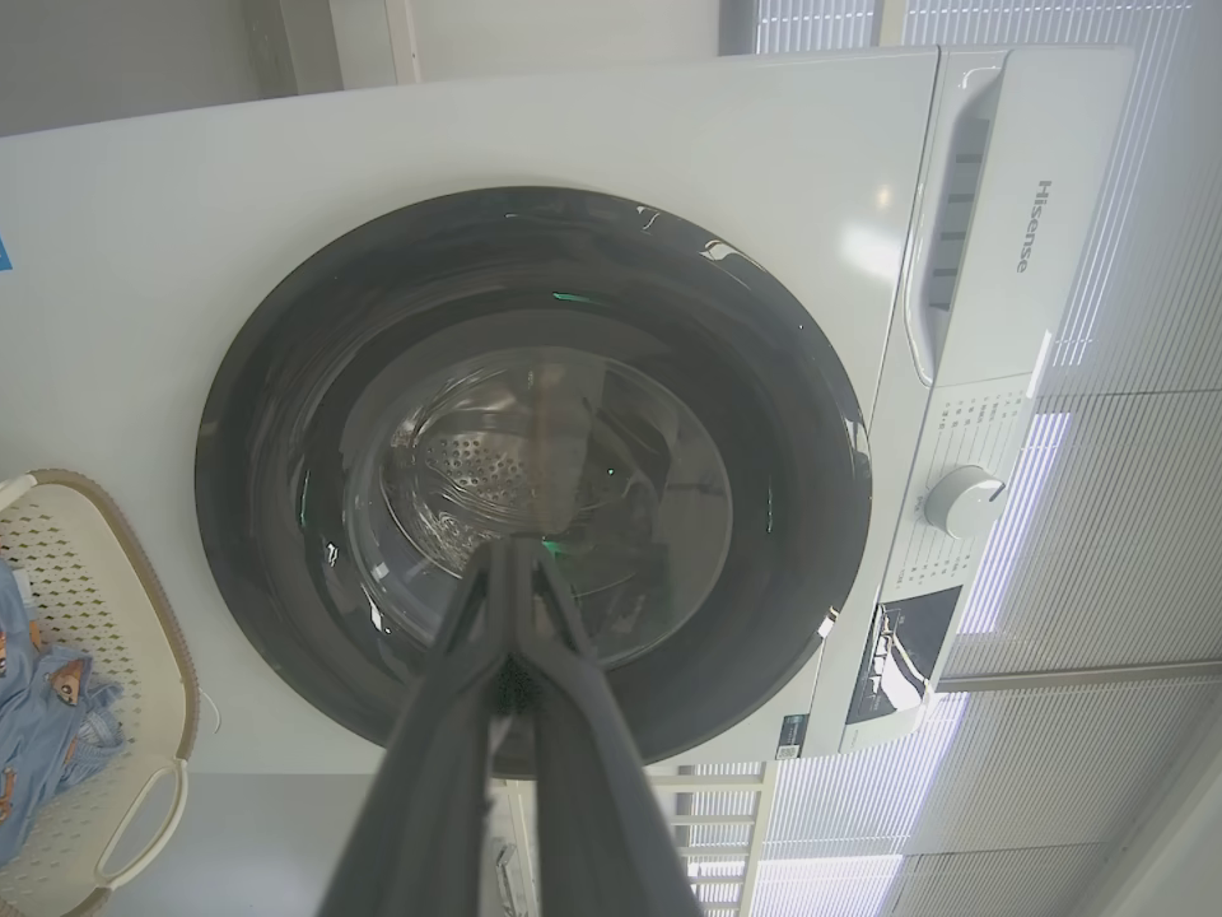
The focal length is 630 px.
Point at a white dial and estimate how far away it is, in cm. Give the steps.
Pixel: (962, 499)
Edge pixels: (947, 533), (985, 469)
Size in pixels = √((985 - 947)² + (533 - 469)²) = 74 px
Real size ≈ 5.1 cm
Distance = focal length · real size / size in pixels = 630 · 5.1 / 74 = 43.4 cm
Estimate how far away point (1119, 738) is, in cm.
152.2
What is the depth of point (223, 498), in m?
0.431
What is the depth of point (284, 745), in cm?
60.5
